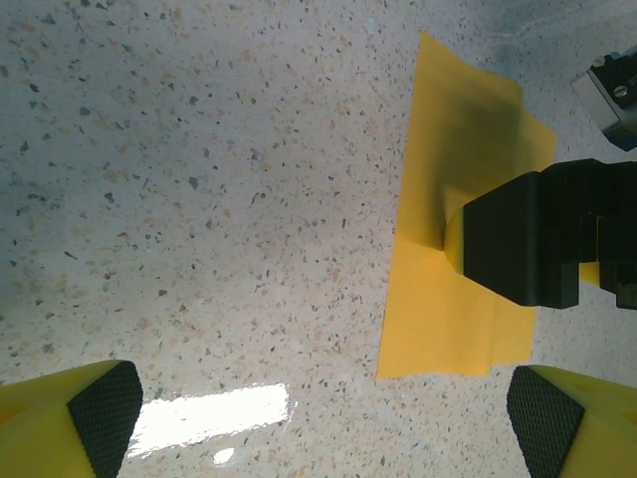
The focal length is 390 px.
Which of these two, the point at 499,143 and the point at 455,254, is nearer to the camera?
the point at 455,254

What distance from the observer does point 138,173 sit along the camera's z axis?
12.7 cm

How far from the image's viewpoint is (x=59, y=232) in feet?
0.37

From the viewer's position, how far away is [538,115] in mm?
304

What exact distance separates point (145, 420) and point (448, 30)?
0.814 feet

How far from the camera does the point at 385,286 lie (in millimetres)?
203

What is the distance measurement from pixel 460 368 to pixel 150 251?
20.9cm

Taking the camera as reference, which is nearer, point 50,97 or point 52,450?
point 52,450

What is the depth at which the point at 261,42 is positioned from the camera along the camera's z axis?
152 millimetres

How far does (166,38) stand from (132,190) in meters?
0.05

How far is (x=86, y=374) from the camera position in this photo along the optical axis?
0.08 meters

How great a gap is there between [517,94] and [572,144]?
11.2 centimetres

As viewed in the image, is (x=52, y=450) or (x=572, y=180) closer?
(x=52, y=450)

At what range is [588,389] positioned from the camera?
0.241 feet

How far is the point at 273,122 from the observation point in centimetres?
15.7

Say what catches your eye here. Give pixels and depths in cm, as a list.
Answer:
- sheet (448, 309): 24.0 cm

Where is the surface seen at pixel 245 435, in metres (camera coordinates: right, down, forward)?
(-0.030, 0.080, 0.155)

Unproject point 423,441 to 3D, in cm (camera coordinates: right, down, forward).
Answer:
(6.3, 12.2, 23.1)
